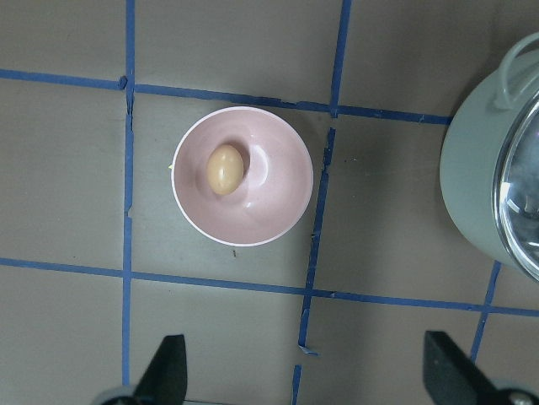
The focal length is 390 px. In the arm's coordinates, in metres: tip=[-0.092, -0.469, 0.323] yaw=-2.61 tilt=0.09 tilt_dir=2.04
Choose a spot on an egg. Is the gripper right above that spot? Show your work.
Egg: pixel (225, 169)
Going straight down, the gripper lands at: (285, 202)
Offset right in the image: about -0.068 m
Offset up in the image: about 0.039 m
Image right, in the arm's axes = (cos(yaw), sin(yaw)) = (cos(-2.61), sin(-2.61)) = (-0.862, -0.507)
Image up, in the arm's axes = (-sin(yaw), cos(yaw)) = (0.507, -0.862)
Move = offset right * image right + offset up * image up = -0.068 * (-0.862, -0.507) + 0.039 * (0.507, -0.862) = (0.078, 0.001) m
Goal = tip + move = (-0.092, -0.469) + (0.078, 0.001) = (-0.014, -0.468) m
Length of the move = sqrt(0.078^2 + 0.001^2) = 0.078 m
Lined up (within 0.02 m)? 0.078 >= 0.02, so no
